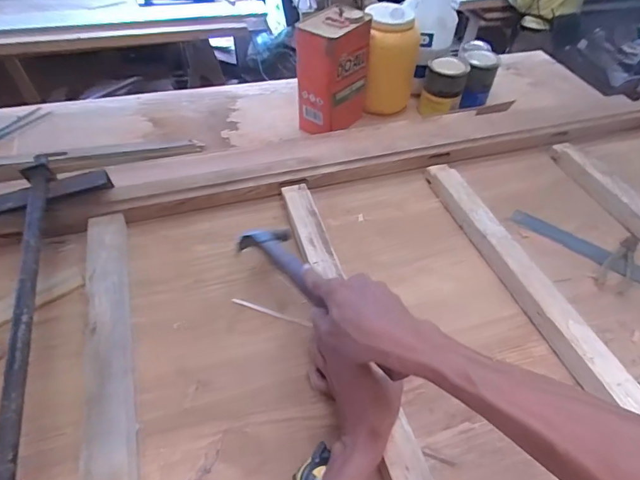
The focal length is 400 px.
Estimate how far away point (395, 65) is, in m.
0.975
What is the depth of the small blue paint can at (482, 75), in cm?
108.4
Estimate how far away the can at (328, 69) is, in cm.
95.5
